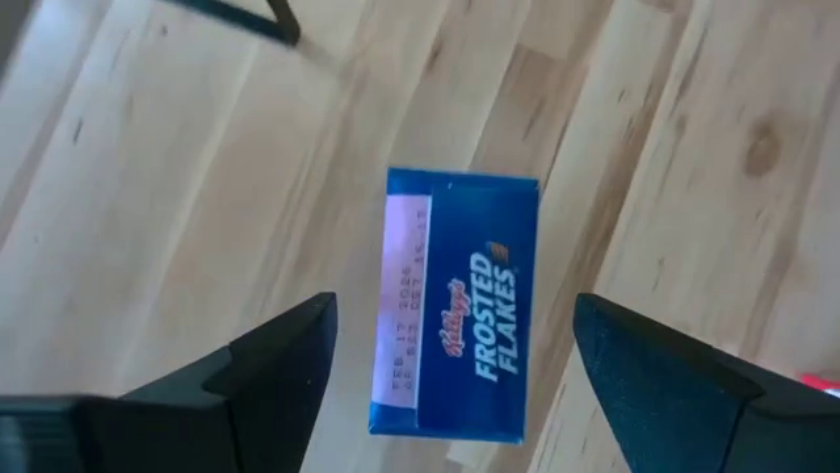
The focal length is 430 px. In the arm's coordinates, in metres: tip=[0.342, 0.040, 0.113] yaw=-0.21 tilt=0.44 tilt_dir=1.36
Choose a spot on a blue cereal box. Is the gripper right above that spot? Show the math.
Blue cereal box: at (457, 305)
Where the gripper would land: (462, 314)
Error right in the image: about -0.002 m
Error up in the image: about 0.003 m
Image right, in the arm's axes = (cos(yaw), sin(yaw)) = (cos(-0.21), sin(-0.21)) = (0.978, -0.208)
Image up, in the arm's axes = (-sin(yaw), cos(yaw)) = (0.208, 0.978)
Move = error right * image right + error up * image up = -0.002 * (0.978, -0.208) + 0.003 * (0.208, 0.978) = (-0.001, 0.003) m
New position = tip + move = (0.342, 0.040) + (-0.001, 0.003) = (0.341, 0.043) m
Distance to move = sqrt((-0.001)^2 + 0.003^2) = 0.003 m
Lined up (within 0.02 m)? 0.003 < 0.02, so yes
